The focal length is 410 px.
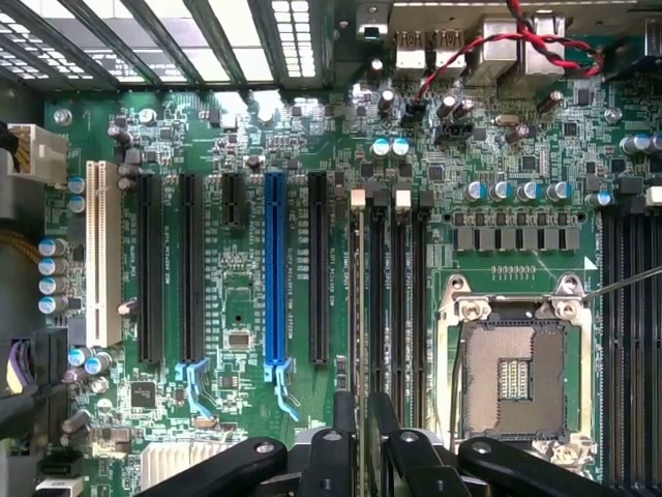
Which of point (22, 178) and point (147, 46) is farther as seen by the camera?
point (22, 178)

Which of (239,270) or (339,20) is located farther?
(239,270)

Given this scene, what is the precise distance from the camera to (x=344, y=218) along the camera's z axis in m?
0.199

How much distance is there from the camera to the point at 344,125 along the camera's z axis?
0.655 feet

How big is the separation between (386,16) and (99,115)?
0.144 metres

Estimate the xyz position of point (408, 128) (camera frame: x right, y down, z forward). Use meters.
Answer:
(0.038, -0.061, 0.200)

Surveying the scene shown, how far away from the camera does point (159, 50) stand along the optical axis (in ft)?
0.536

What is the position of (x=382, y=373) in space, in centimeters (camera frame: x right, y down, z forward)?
(2.5, 5.8, 19.7)

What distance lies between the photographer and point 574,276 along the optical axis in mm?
198

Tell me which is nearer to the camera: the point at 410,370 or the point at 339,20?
the point at 339,20

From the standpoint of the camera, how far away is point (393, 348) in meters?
0.198

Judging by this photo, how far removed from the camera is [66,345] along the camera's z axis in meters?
0.197

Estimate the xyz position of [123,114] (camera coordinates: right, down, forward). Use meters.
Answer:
(-0.102, -0.069, 0.200)

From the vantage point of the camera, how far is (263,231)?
200mm

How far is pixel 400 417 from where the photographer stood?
0.197 metres

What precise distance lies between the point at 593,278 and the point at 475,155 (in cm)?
8.4

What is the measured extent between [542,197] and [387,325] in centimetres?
9.9

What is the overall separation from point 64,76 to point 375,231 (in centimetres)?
16.0

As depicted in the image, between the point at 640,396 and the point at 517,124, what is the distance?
0.479 feet

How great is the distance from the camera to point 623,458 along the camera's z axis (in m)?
0.197

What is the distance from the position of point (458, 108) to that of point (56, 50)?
0.568 ft
